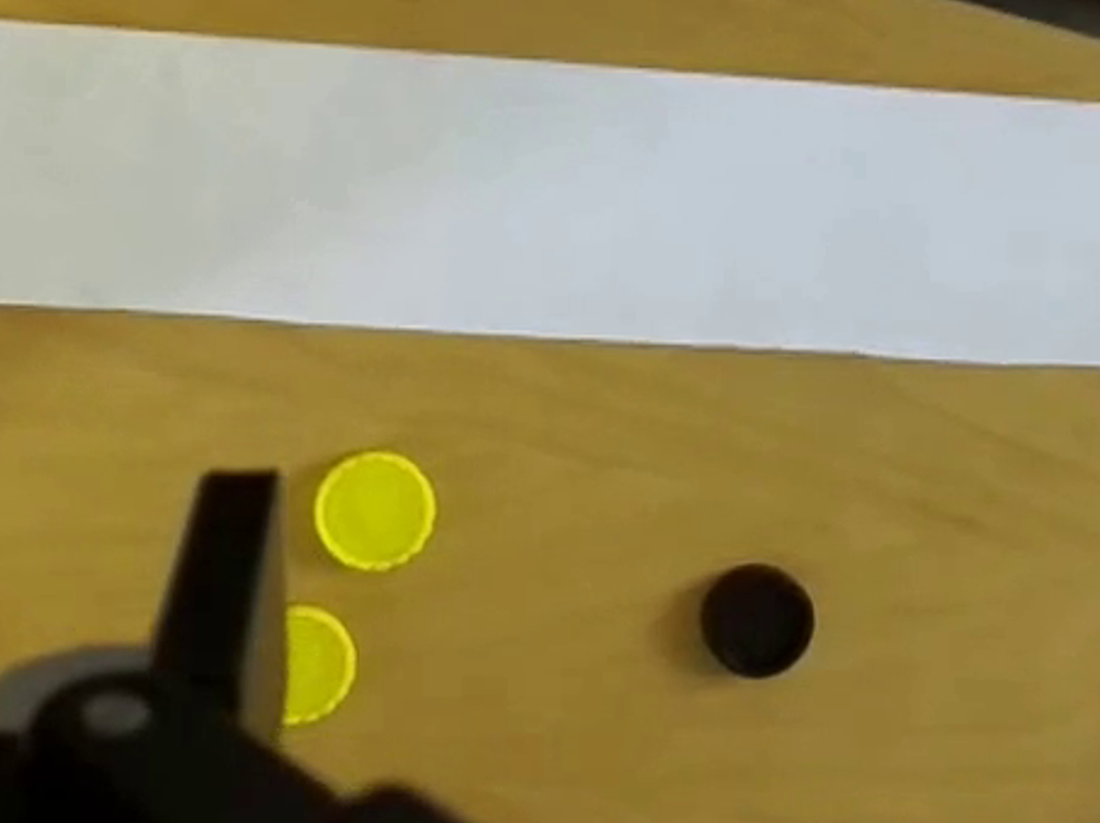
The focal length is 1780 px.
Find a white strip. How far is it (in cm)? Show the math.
Location: (329, 180)
Opposite edges: (308, 322), (330, 47)
Size in the image = √((330 - 308)² + (322 - 47)²) = 276 px
Actual size ≈ 7.3 cm
Depth = focal length · actual size / size in the image = 1780 · 7.3 / 276 = 47.1 cm
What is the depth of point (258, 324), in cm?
47.1
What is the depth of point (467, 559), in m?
0.489
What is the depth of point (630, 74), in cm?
47.9
